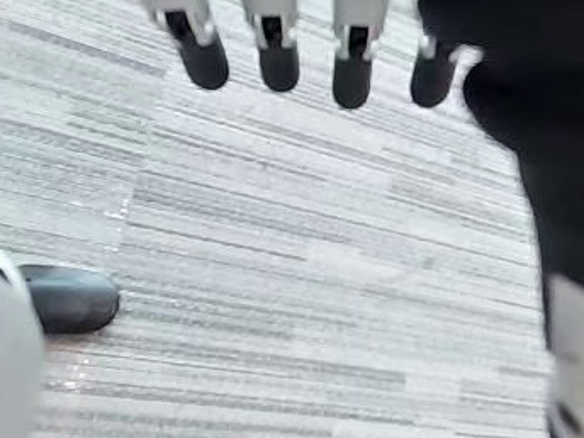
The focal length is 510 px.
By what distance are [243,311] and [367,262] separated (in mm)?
163

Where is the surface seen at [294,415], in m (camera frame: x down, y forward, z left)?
(0.218, 0.599, -0.005)

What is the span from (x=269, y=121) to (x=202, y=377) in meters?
0.296

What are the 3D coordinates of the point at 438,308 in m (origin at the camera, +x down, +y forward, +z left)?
(0.115, 0.666, -0.192)

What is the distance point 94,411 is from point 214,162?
27.7 centimetres

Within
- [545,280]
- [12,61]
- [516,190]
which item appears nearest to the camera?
[545,280]

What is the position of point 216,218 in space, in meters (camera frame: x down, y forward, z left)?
(-0.002, 0.589, 0.084)

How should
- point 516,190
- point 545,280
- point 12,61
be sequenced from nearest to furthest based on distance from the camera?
point 545,280
point 12,61
point 516,190

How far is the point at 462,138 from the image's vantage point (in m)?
0.695

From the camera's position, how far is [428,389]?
2.140ft

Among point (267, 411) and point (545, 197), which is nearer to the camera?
point (545, 197)

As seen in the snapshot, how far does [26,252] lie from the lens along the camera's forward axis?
0.539 m

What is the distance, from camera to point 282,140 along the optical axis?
621 millimetres

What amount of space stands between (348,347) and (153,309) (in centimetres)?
22.9

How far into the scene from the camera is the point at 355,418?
621 millimetres

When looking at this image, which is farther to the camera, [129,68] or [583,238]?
[129,68]

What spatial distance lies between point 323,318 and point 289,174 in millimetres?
176

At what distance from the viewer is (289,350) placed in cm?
60.3

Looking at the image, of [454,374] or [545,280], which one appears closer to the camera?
[545,280]

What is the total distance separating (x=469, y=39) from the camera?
5.7 centimetres

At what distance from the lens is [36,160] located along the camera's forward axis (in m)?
0.542

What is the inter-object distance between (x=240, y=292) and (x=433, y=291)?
253 mm

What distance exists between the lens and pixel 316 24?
25.22 inches
